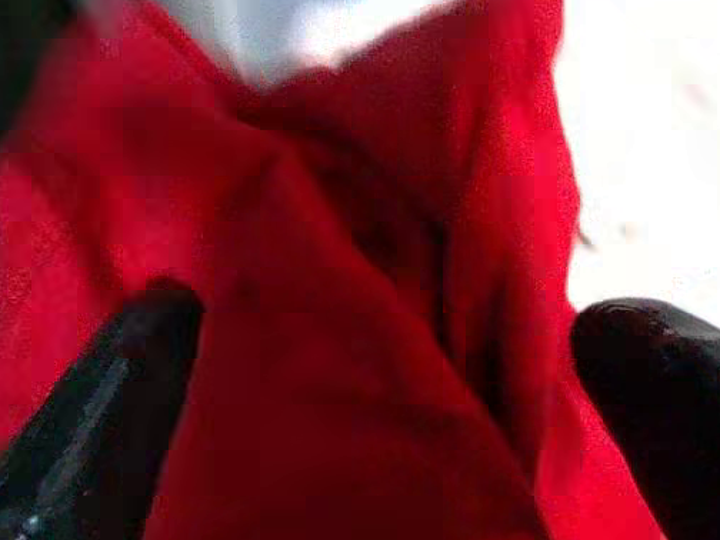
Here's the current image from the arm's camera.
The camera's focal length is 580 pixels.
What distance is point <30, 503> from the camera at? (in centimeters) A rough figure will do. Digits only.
6

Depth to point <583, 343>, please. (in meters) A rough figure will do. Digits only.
0.10

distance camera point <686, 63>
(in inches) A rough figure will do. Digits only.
8

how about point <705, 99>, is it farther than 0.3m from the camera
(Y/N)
N

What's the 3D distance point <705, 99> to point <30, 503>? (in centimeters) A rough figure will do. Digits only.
22

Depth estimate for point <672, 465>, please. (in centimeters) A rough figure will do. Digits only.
8

